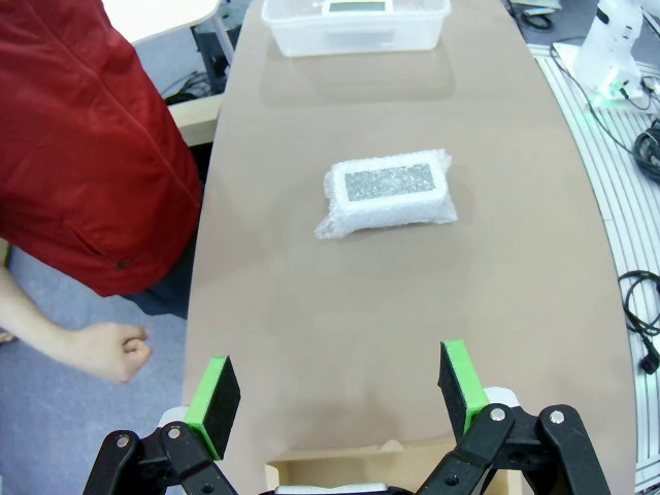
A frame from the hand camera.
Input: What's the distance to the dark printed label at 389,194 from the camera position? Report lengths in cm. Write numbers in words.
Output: forty-five centimetres
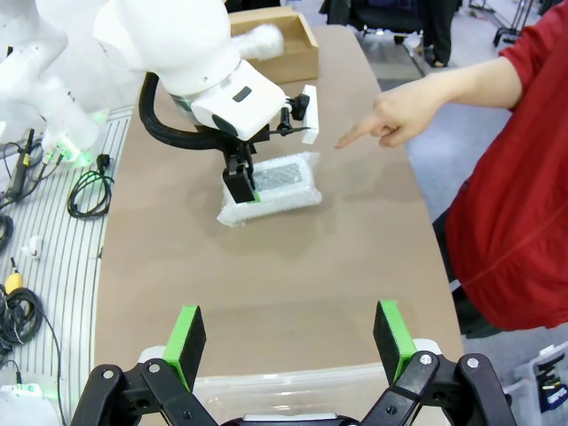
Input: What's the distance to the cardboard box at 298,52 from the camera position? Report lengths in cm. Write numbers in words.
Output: sixty-four centimetres
